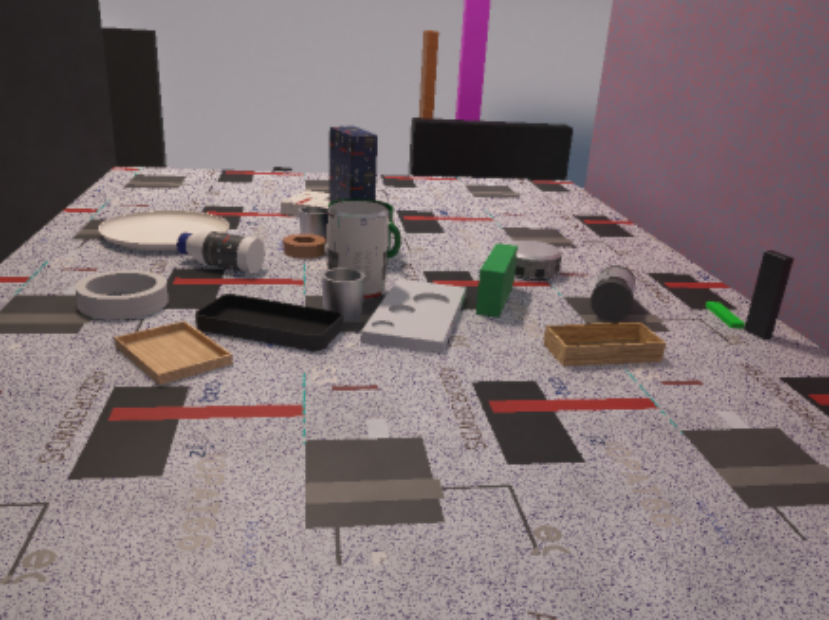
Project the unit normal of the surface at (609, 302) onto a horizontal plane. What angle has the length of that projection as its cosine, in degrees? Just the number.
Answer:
0
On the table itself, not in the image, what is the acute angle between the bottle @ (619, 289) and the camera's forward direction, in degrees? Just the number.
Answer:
18
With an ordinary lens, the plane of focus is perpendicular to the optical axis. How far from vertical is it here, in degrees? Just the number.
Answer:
22
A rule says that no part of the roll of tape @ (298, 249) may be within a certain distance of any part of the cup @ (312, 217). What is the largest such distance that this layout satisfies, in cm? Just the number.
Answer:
3.6
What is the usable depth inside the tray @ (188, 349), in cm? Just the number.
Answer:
0.9
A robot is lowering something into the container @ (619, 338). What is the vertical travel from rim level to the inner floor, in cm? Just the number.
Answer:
2.1
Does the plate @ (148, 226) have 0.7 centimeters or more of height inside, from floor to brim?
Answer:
Yes.
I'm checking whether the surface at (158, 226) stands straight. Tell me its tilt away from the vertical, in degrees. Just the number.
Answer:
88
